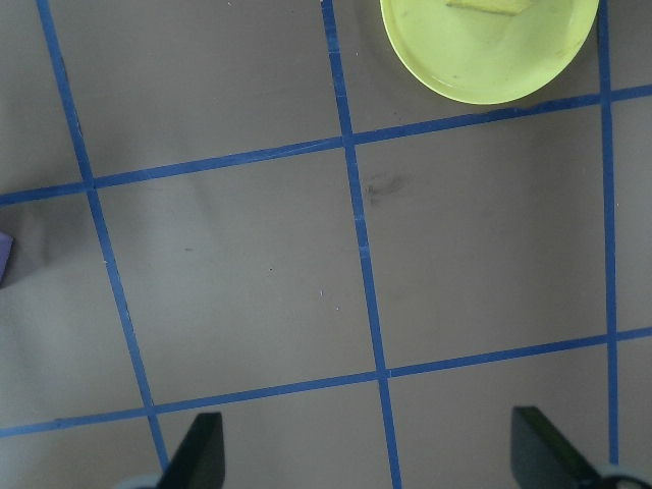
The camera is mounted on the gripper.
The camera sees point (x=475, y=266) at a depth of 462 mm.
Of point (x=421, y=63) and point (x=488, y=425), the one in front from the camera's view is point (x=421, y=63).
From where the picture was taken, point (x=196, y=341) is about 475 mm away.
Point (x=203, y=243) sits 451 mm from the camera.
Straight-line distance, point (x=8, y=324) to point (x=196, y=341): 186 mm.
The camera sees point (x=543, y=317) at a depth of 476 mm.
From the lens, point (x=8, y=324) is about 466 mm away.
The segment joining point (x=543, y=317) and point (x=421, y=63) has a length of 277 mm.
